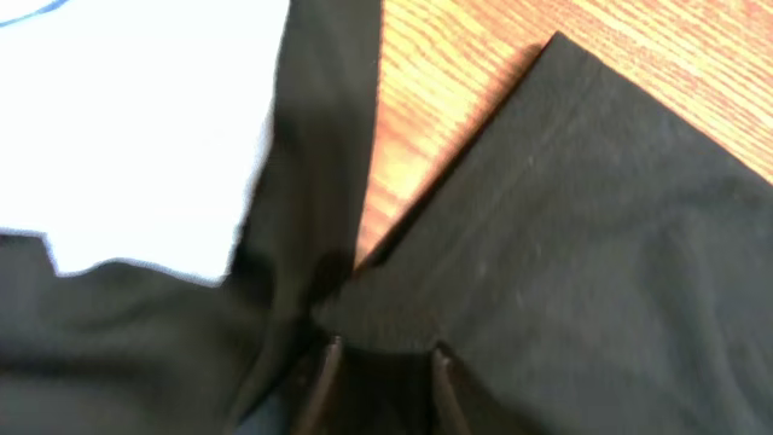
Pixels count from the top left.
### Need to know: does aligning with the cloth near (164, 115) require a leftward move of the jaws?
yes

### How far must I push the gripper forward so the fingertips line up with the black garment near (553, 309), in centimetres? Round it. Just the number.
4

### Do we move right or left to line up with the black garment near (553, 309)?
right

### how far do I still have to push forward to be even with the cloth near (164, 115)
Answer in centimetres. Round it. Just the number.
3

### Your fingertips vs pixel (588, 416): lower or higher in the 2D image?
higher

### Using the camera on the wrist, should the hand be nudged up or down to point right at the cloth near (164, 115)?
up

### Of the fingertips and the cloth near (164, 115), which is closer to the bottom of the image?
the fingertips

